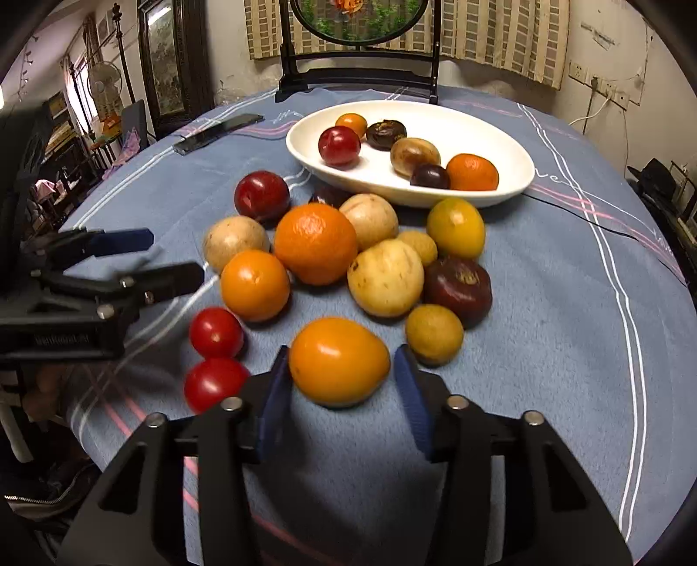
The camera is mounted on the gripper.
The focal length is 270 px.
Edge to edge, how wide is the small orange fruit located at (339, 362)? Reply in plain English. roughly 1.5 inches
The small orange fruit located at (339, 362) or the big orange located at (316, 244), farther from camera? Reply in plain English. It's the big orange.
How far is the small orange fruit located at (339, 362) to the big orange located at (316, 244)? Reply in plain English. Best guess: 2.4 inches.
